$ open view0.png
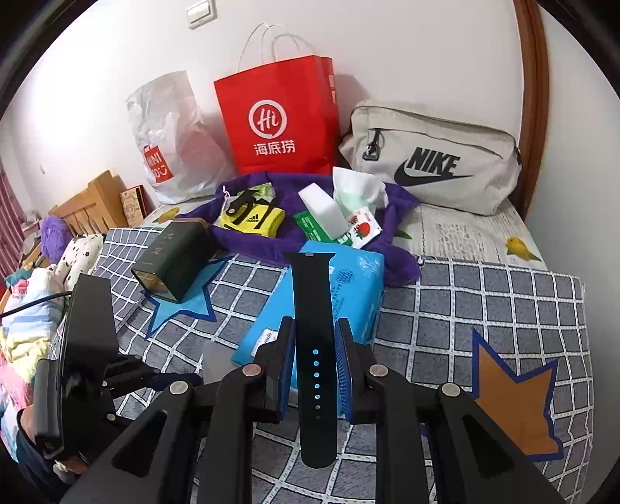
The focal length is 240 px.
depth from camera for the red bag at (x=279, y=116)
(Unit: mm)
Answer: The red bag at (x=279, y=116) is at a depth of 396 mm.
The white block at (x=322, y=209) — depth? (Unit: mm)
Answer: In camera coordinates, the white block at (x=322, y=209) has a depth of 290 mm.
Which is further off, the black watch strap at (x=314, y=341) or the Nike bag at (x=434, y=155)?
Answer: Comparing the black watch strap at (x=314, y=341) with the Nike bag at (x=434, y=155), the object at greater depth is the Nike bag.
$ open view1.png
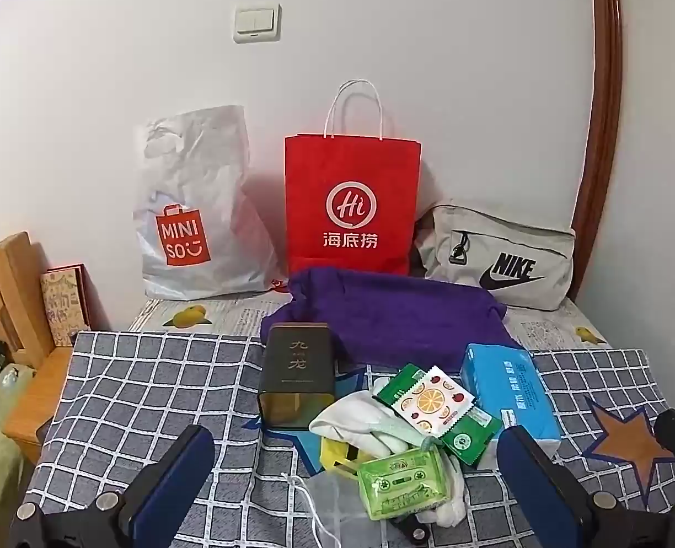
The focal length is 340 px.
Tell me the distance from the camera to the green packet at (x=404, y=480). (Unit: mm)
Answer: Seen from the camera, the green packet at (x=404, y=480) lies at a depth of 243 mm.
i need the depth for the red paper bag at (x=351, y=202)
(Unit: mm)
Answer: The camera sees the red paper bag at (x=351, y=202) at a depth of 578 mm.
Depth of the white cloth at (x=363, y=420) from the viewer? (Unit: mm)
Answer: The camera is separated from the white cloth at (x=363, y=420) by 289 mm.
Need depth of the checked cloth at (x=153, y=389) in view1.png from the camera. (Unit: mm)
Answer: The estimated depth of the checked cloth at (x=153, y=389) in view1.png from the camera is 375 mm.
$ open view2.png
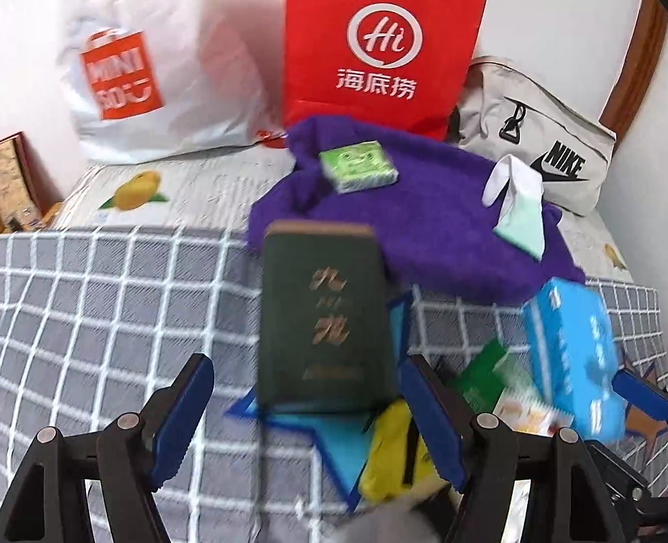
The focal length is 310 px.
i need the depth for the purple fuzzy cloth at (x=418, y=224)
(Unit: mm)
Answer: By my estimate, the purple fuzzy cloth at (x=418, y=224) is 308 mm from the camera.
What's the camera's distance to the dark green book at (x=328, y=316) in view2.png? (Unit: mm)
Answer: From the lens, the dark green book at (x=328, y=316) in view2.png is about 172 mm away.
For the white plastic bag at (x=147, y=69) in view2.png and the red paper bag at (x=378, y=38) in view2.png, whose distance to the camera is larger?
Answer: Comparing how far the white plastic bag at (x=147, y=69) in view2.png and the red paper bag at (x=378, y=38) in view2.png are from the camera, the farther is the red paper bag.
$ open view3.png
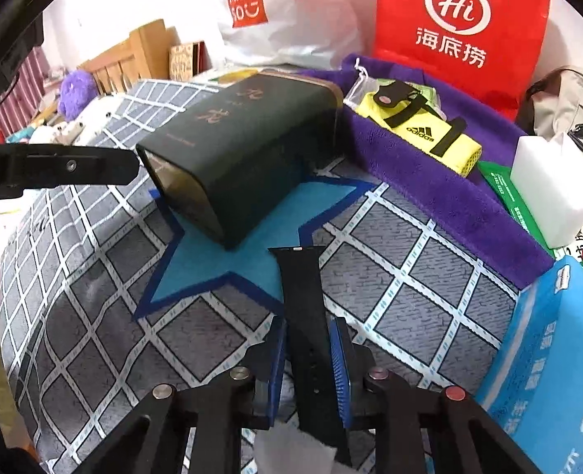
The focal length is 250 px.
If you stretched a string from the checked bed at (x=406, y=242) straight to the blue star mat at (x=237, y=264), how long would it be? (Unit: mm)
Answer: The vector from the checked bed at (x=406, y=242) to the blue star mat at (x=237, y=264) has a length of 103 mm.
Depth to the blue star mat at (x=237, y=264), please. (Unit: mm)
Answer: The blue star mat at (x=237, y=264) sits 144 mm from the camera.
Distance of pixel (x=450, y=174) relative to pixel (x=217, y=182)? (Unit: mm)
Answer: The actual distance between pixel (x=217, y=182) and pixel (x=450, y=174) is close to 131 mm.
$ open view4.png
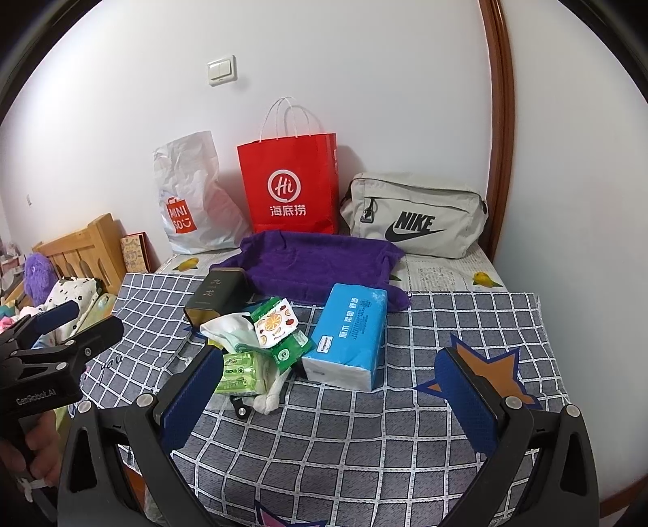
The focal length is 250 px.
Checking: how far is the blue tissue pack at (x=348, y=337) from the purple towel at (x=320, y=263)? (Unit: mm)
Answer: distance from the blue tissue pack at (x=348, y=337) to the purple towel at (x=320, y=263) is roughly 275 mm
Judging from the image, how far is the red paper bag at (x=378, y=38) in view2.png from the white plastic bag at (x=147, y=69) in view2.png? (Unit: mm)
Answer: As the crow flies, the red paper bag at (x=378, y=38) in view2.png to the white plastic bag at (x=147, y=69) in view2.png is 246 mm.
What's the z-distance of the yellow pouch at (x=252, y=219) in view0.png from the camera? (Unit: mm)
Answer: The yellow pouch at (x=252, y=219) in view0.png lies at roughly 377 mm from the camera.
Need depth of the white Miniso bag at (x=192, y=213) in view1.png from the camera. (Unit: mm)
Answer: The distance from the camera to the white Miniso bag at (x=192, y=213) in view1.png is 481 mm.
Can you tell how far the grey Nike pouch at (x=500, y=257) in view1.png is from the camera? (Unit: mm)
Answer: The distance from the camera to the grey Nike pouch at (x=500, y=257) in view1.png is 584 mm.
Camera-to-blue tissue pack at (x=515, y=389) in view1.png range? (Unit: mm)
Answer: The blue tissue pack at (x=515, y=389) in view1.png is at a depth of 320 mm.
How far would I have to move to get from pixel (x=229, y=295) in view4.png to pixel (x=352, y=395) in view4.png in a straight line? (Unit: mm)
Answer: The straight-line distance between pixel (x=229, y=295) in view4.png and pixel (x=352, y=395) in view4.png is 255 mm.
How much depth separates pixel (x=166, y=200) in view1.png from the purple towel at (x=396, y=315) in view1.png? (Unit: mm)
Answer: The difference in camera distance, the purple towel at (x=396, y=315) in view1.png minus pixel (x=166, y=200) in view1.png, is 72 mm.
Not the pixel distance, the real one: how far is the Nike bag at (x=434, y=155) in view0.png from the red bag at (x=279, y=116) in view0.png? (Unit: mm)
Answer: The direct distance between the Nike bag at (x=434, y=155) in view0.png and the red bag at (x=279, y=116) in view0.png works out to 296 mm.
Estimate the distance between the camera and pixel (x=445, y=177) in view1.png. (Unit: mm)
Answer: Seen from the camera, pixel (x=445, y=177) in view1.png lies at a depth of 691 mm.
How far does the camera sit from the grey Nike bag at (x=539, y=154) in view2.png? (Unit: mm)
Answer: The distance from the camera to the grey Nike bag at (x=539, y=154) in view2.png is 355 mm.
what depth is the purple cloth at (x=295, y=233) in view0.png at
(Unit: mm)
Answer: The camera sees the purple cloth at (x=295, y=233) in view0.png at a depth of 363 mm.
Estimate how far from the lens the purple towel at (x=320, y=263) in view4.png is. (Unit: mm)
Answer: In camera coordinates, the purple towel at (x=320, y=263) in view4.png has a depth of 560 mm.
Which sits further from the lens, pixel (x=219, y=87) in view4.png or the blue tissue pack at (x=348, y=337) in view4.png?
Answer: Depth comparison of the blue tissue pack at (x=348, y=337) in view4.png and pixel (x=219, y=87) in view4.png: the farther is pixel (x=219, y=87) in view4.png.
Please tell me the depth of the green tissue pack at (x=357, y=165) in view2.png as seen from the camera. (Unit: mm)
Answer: Looking through the camera, the green tissue pack at (x=357, y=165) in view2.png is about 311 mm away.
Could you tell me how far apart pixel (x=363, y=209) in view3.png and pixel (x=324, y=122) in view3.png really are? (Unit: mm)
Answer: Measured in 3D, the distance from pixel (x=363, y=209) in view3.png to pixel (x=324, y=122) in view3.png is 63 mm.
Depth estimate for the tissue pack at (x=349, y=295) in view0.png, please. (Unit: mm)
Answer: The tissue pack at (x=349, y=295) in view0.png appears at a camera distance of 199 mm.
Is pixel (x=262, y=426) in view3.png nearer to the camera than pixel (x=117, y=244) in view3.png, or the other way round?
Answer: In the comparison between pixel (x=117, y=244) in view3.png and pixel (x=262, y=426) in view3.png, the closer to the camera is pixel (x=262, y=426) in view3.png.
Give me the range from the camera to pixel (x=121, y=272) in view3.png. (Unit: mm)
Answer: Along the camera's viewing axis, pixel (x=121, y=272) in view3.png is 144 mm out.
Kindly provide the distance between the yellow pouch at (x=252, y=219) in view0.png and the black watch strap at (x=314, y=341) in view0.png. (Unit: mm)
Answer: The actual distance between the yellow pouch at (x=252, y=219) in view0.png and the black watch strap at (x=314, y=341) in view0.png is close to 305 mm.
